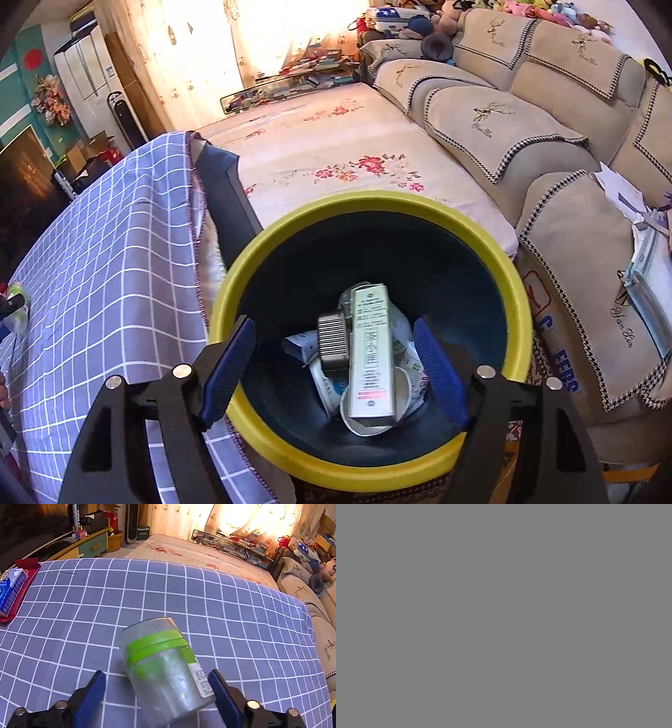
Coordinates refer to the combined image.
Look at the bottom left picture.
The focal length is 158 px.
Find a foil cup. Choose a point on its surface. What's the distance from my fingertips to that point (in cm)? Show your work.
Where the fingertips would meet: pixel (154, 673), depth ≈ 13.1 cm
Foil cup: pixel (166, 671), depth ≈ 8.7 cm
Ahead = object depth - fingertip depth = 8.7 - 13.1 = -4.4 cm
Right of the fingertips ≈ 0.7 cm
Down from the fingertips ≈ -1.3 cm
Distance = √(ahead² + right² + down²) = √((-4.4)² + 0.7² + (-1.3)²) = 4.6 cm
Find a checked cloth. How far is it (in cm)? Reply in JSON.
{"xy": [54, 628], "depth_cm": 15.0}
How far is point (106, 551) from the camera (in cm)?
169.3
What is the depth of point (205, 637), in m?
0.163
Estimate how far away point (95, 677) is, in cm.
9.8
